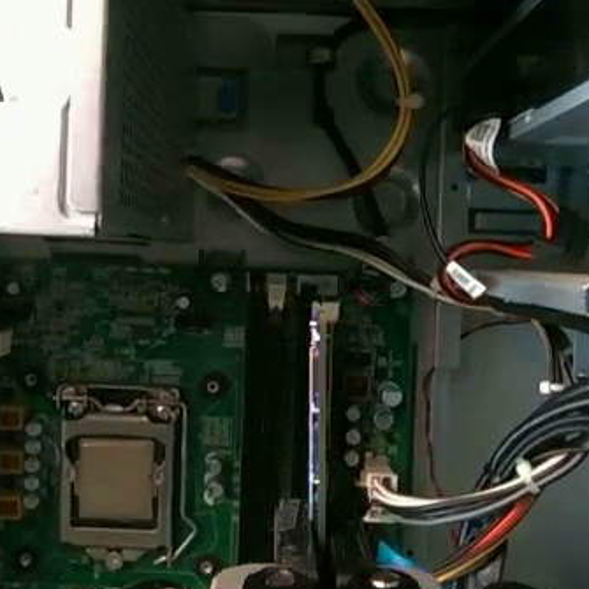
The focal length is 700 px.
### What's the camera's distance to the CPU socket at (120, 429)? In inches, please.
11.1 in

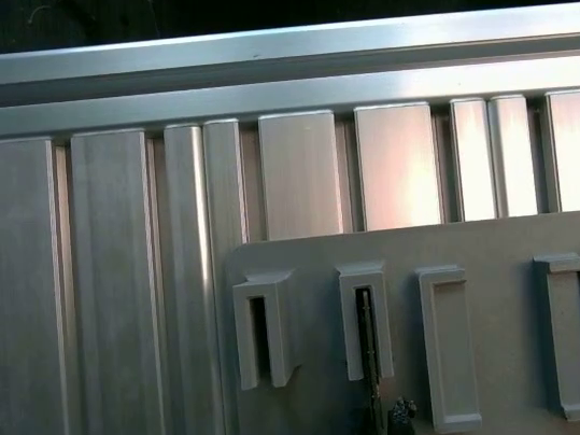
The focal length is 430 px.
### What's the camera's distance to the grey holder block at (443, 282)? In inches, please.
6.1 in

